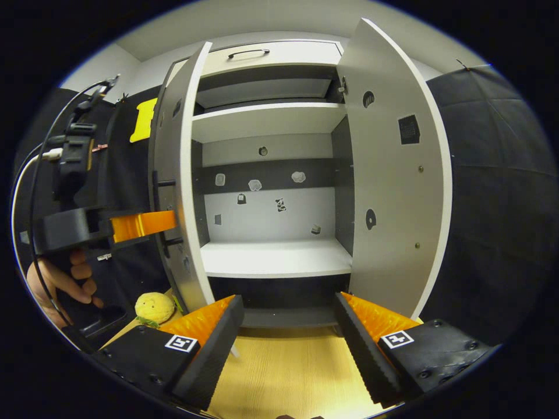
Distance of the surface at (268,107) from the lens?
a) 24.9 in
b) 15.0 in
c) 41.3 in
b

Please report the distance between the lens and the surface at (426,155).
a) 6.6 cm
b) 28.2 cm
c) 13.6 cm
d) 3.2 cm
c

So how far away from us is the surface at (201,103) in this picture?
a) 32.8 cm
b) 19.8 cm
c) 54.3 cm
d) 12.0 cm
c

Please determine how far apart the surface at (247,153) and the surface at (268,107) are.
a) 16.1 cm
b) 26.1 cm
b

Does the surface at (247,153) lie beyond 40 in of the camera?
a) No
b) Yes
a

